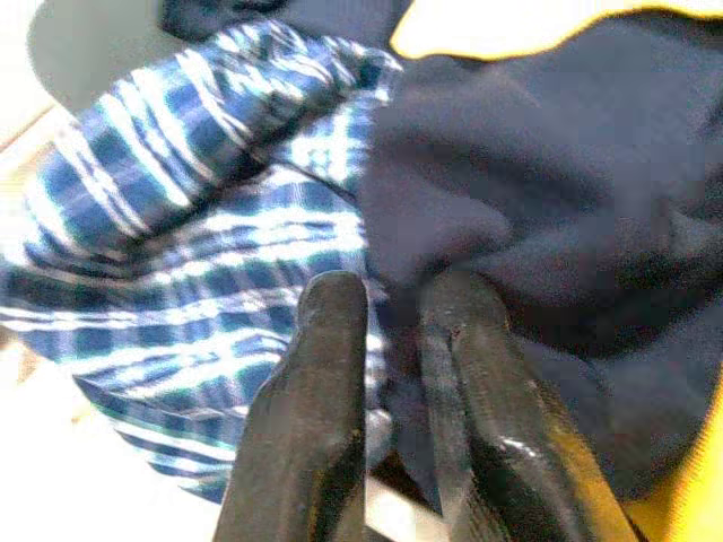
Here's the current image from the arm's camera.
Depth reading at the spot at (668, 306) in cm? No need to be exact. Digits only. 9
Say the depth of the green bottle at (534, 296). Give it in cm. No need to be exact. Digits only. not visible
